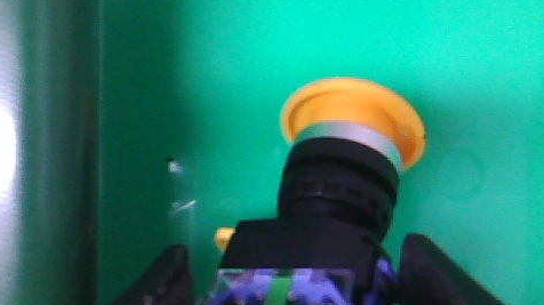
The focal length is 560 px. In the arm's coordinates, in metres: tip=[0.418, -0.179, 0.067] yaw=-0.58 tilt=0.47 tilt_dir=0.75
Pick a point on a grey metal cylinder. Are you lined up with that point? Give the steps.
Grey metal cylinder: at (10, 144)
Going straight down, the gripper lands at: (302, 284)
Gap right in the picture ~ -0.054 m
Gap up in the picture ~ 0.029 m
Picture right, in the arm's axes = (cos(yaw), sin(yaw)) = (cos(-0.58), sin(-0.58)) = (0.836, -0.548)
Picture up, in the arm's axes = (-sin(yaw), cos(yaw)) = (0.548, 0.836)
Move = gap right * picture right + gap up * picture up = -0.054 * (0.836, -0.548) + 0.029 * (0.548, 0.836) = (-0.029, 0.054) m
Target = tip + move = (0.418, -0.179) + (-0.029, 0.054) = (0.389, -0.125) m
Distance to move = sqrt((-0.029)**2 + 0.054**2) = 0.061 m
Lined up (within 0.02 m)? 0.061 >= 0.02, so no
